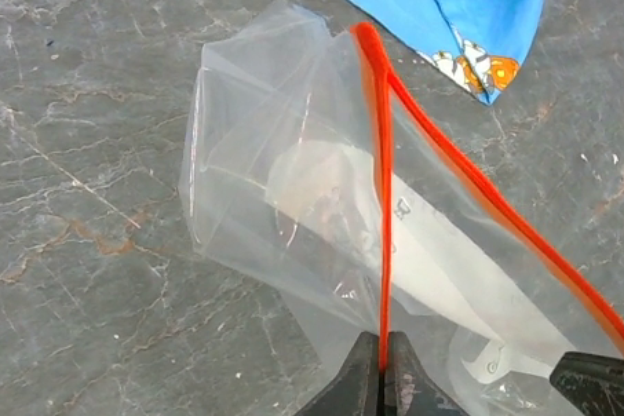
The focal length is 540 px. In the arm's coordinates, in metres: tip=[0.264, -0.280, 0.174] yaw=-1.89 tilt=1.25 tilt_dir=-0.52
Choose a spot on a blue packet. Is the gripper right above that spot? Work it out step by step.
Blue packet: at (463, 3)
Spot straight below the gripper: (226, 394)
Error right in the picture ≈ 0.161 m
Error up in the picture ≈ 0.321 m
Picture right, in the arm's axes = (cos(yaw), sin(yaw)) = (cos(-1.89), sin(-1.89)) = (-0.314, -0.949)
Picture up, in the arm's axes = (-sin(yaw), cos(yaw)) = (0.949, -0.314)
Move = error right × picture right + error up × picture up = 0.161 × (-0.314, -0.949) + 0.321 × (0.949, -0.314) = (0.254, -0.254) m
Goal = tip + move = (0.264, -0.280) + (0.254, -0.254) = (0.518, -0.534) m
Length of the move = √(0.254² + (-0.254)²) = 0.359 m
Lined up (within 0.02 m)? 0.359 ≥ 0.02, so no
